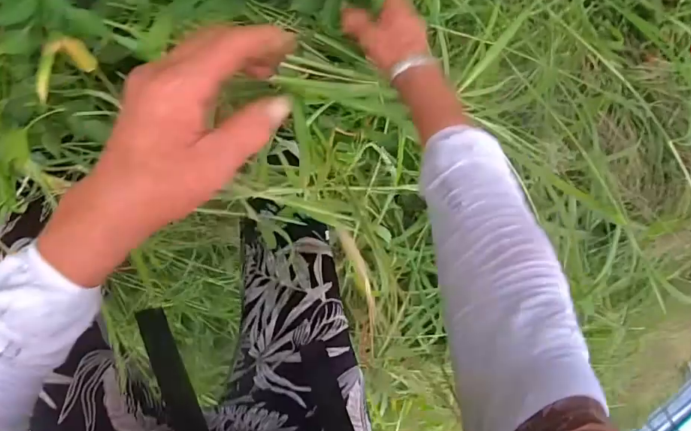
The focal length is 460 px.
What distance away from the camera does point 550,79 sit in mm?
605

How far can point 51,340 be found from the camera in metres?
0.210

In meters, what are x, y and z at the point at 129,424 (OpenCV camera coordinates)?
(-0.212, 0.226, 0.410)

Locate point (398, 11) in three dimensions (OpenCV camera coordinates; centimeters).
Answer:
(5.9, -19.3, 41.6)

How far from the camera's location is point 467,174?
1.102ft

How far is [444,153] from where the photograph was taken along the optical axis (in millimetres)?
349

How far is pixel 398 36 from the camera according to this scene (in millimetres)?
410

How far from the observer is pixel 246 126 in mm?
223

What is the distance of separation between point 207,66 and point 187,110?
2.4cm

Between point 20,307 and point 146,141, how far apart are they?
0.377 feet

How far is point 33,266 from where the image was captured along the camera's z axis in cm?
20.4

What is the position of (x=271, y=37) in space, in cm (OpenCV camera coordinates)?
(-3.6, -9.3, 22.6)

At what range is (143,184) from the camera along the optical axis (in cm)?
20.6

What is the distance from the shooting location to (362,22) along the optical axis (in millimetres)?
415
